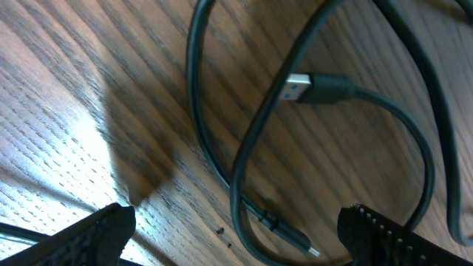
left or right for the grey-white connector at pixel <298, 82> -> Right.
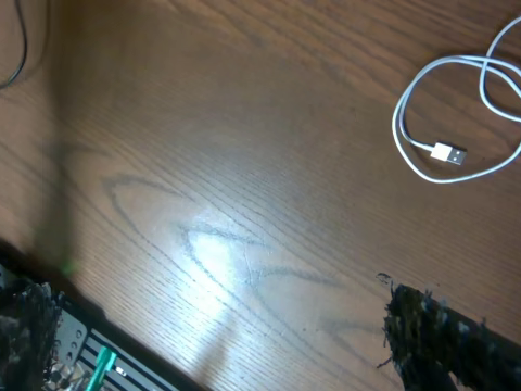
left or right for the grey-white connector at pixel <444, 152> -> Right.
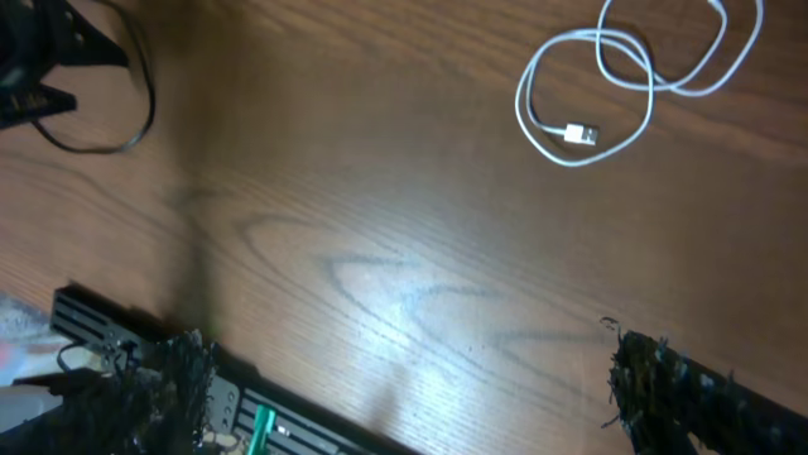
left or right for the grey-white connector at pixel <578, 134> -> Right.
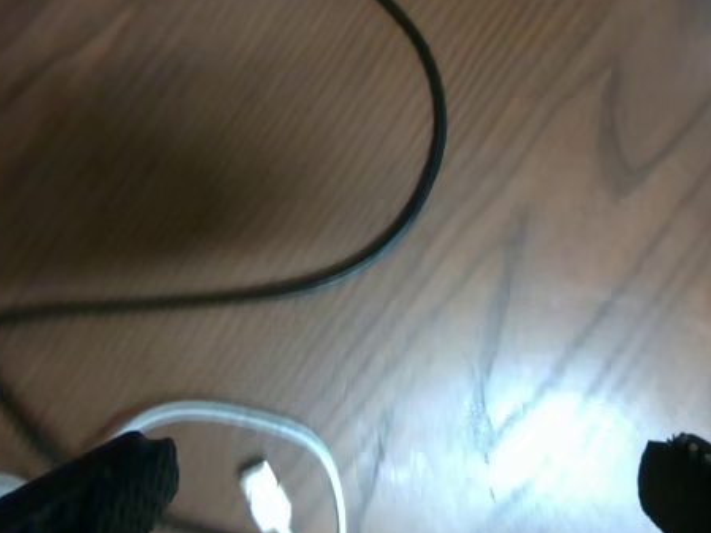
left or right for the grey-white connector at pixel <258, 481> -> Left.
